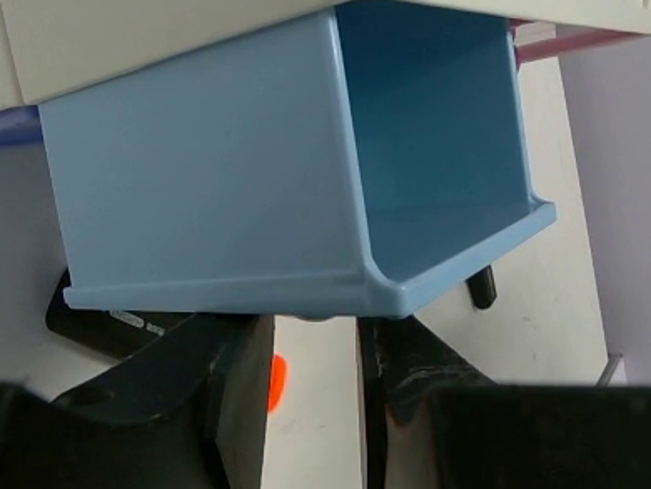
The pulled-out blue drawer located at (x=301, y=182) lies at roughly 0.094 metres from the camera.
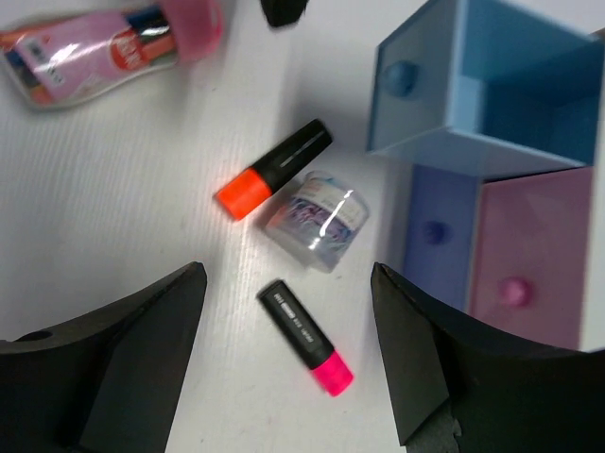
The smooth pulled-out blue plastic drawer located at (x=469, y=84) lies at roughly 0.262 metres from the camera.
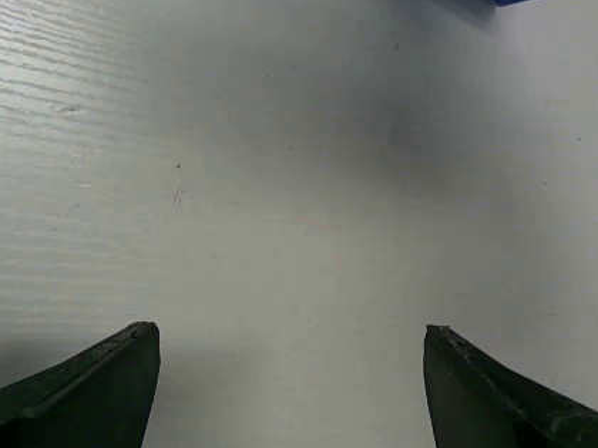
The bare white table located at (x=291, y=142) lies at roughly 0.252 metres from the camera.
